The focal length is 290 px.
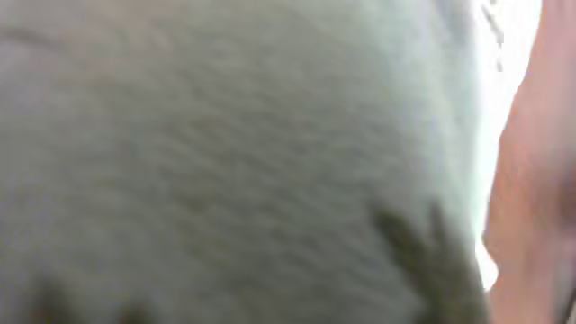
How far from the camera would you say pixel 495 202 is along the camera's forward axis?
0.307m

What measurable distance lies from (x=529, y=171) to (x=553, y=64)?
12.0 centimetres

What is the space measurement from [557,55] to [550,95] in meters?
0.043

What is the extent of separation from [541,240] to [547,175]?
100 mm

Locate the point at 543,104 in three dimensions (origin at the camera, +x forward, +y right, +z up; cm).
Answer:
(32.4, 28.4, 6.5)

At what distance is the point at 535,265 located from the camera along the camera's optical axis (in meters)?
0.406

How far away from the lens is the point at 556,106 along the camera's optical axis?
344 mm

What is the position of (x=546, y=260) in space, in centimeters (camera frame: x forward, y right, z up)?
(42.8, 38.0, -14.5)

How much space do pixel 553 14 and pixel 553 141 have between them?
6.04 inches

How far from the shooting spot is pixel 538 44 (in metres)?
0.289

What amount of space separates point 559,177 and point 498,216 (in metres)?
0.166

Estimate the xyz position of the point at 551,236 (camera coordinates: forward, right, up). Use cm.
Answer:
(42.1, 38.1, -10.8)

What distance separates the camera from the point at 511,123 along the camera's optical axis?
29.2 cm

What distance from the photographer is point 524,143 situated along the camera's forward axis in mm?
318

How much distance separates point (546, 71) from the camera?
311 millimetres

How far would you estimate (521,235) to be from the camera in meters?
0.363

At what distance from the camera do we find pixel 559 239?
17.37 inches
